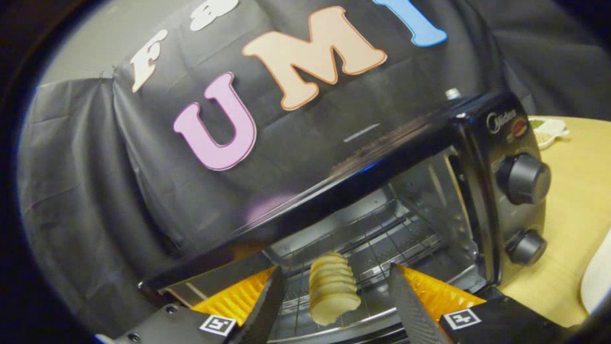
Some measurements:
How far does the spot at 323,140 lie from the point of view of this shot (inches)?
24.4 inches
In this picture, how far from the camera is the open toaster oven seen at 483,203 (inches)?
4.1 inches
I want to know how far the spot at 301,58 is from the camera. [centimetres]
56.1 centimetres
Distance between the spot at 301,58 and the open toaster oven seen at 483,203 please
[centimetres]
62.9 centimetres
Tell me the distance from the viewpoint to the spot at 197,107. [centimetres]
66.9 centimetres
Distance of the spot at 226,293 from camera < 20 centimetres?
Yes
